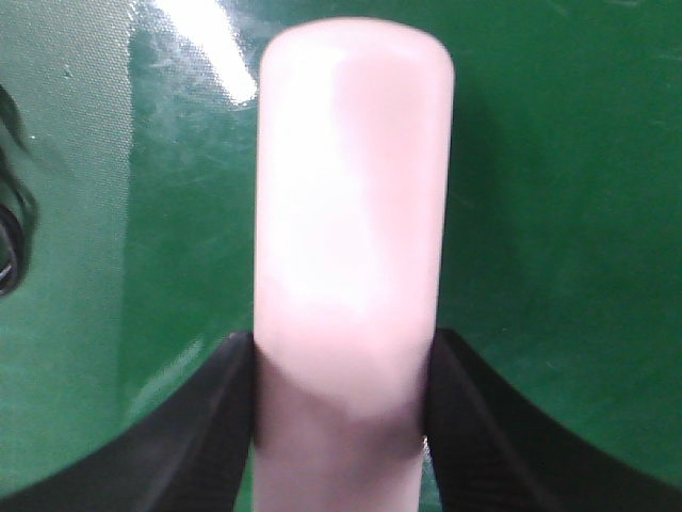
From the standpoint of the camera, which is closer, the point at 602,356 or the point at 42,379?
the point at 602,356

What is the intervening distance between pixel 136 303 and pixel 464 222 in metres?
0.143

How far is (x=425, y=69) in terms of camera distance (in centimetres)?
10.6

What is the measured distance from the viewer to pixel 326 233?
0.105 metres

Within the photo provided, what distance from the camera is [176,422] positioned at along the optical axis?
0.086 m

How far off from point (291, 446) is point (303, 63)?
0.078 m

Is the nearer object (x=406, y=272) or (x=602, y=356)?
(x=406, y=272)

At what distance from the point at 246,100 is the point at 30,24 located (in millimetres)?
85

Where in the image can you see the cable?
(7, 234)

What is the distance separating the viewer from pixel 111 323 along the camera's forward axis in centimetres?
23.4

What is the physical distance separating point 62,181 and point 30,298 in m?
0.057

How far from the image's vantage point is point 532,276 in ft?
0.700

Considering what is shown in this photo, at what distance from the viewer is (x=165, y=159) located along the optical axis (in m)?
0.210

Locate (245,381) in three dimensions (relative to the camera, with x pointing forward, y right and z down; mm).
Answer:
(110, -20, 30)

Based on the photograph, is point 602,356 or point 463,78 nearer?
point 463,78

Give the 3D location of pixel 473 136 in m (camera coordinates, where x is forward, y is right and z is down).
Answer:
(0.199, 0.050, -0.039)

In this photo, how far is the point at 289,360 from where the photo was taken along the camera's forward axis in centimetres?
11.0

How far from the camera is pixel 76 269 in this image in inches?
8.94
